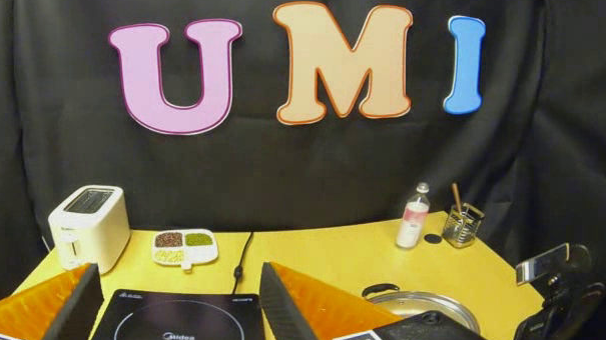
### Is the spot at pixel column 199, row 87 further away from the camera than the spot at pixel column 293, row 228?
no

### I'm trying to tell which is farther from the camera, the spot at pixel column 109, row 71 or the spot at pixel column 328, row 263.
the spot at pixel column 328, row 263

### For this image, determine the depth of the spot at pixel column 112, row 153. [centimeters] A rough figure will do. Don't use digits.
sixty-four centimetres

